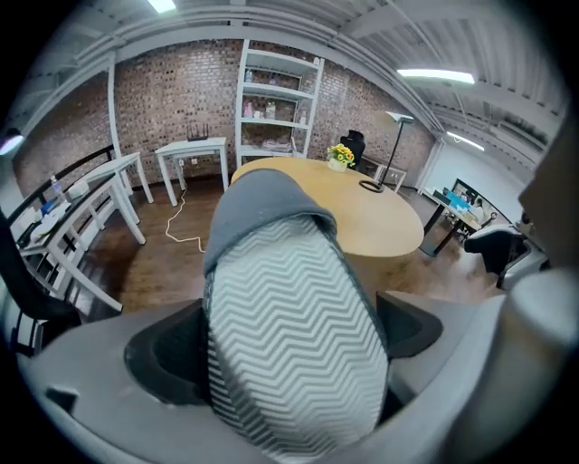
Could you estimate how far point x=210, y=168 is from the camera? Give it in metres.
2.479 m

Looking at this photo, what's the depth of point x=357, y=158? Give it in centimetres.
244.0 cm

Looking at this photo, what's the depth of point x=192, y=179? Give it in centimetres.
244.9 cm

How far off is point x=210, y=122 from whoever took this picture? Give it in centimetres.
190.4 cm

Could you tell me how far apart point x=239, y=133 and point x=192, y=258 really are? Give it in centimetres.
176.0 cm

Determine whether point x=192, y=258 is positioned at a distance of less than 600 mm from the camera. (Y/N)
N

